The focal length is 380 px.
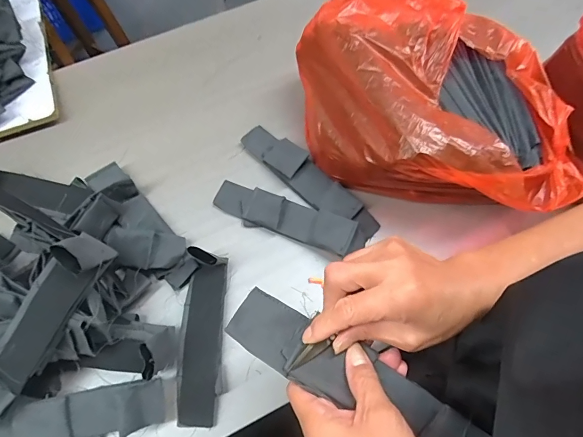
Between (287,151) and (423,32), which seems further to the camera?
(287,151)

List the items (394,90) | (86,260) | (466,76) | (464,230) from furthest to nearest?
(464,230) > (466,76) > (394,90) > (86,260)

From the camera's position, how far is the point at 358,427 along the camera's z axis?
222mm

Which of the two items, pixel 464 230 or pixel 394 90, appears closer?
pixel 394 90

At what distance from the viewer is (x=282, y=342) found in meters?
0.268

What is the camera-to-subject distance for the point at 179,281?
47.8 cm

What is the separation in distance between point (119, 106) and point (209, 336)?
0.392m

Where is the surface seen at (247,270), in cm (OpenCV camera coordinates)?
(-5.8, 6.8, 49.3)

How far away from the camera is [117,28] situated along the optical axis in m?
1.353

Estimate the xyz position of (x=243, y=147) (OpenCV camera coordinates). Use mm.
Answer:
(-71, -105, 556)

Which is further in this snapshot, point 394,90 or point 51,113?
point 51,113

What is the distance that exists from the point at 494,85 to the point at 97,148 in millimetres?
556

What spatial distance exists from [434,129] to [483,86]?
0.126 metres

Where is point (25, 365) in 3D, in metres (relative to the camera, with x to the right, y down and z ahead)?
(-0.269, 0.148, 0.381)

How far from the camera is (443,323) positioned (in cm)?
24.3

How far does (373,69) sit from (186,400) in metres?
0.428

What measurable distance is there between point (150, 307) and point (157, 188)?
0.169 metres

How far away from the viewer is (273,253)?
0.507 meters

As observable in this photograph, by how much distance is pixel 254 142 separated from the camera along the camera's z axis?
555 mm

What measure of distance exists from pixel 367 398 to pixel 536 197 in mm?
356

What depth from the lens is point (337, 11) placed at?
18.01 inches

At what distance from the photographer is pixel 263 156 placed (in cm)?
53.7

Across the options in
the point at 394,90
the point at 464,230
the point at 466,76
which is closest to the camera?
the point at 394,90
